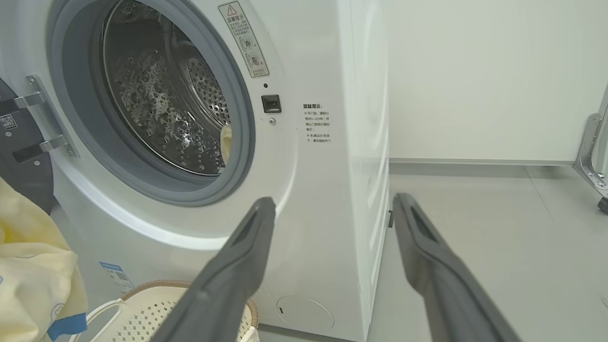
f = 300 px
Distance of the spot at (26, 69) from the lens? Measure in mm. 476
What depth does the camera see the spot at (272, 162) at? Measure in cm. 41
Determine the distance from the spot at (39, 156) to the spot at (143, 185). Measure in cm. 16
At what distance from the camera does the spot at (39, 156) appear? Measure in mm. 504
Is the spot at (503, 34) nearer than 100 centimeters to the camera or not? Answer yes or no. yes
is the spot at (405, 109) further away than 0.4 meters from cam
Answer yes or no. yes
